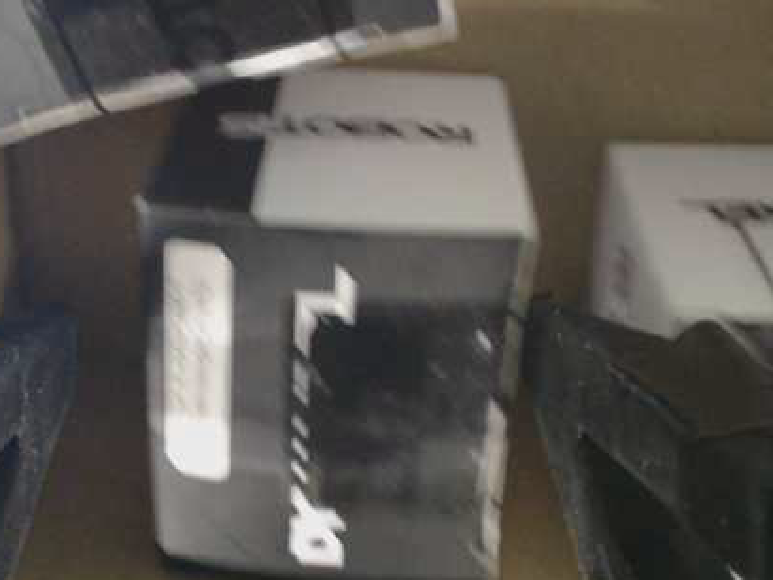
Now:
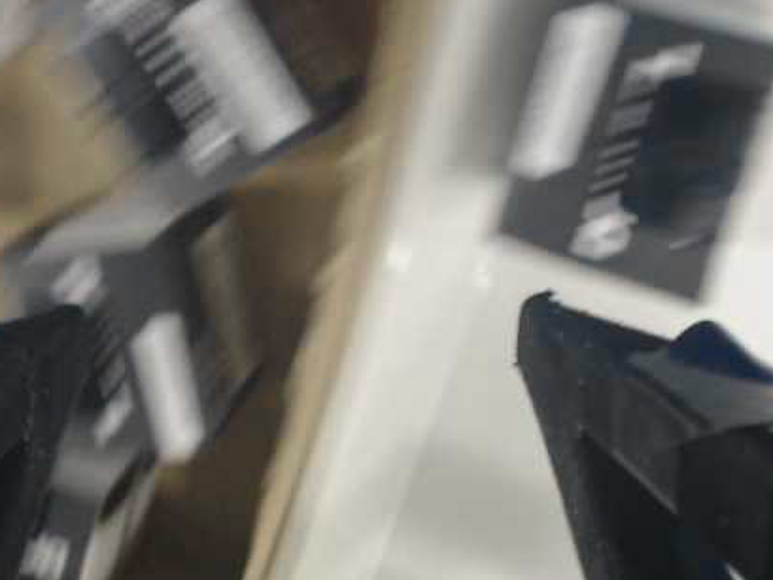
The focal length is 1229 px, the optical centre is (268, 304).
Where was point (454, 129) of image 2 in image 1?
out of view
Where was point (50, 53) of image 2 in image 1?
out of view
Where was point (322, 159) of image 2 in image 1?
out of view
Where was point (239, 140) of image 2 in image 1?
out of view
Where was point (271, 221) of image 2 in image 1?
out of view
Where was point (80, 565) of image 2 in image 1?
out of view
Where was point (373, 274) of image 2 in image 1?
out of view
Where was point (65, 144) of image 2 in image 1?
out of view
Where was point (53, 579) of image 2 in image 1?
out of view
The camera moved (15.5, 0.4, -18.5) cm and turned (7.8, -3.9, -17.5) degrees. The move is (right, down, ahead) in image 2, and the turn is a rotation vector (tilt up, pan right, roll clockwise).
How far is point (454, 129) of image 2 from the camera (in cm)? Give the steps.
Same point in image 1: out of view, so can't triangulate
Depth by eye: about 29.2 cm
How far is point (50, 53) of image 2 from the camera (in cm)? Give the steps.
Same point in image 1: out of view, so can't triangulate
Depth by eye: about 33.8 cm
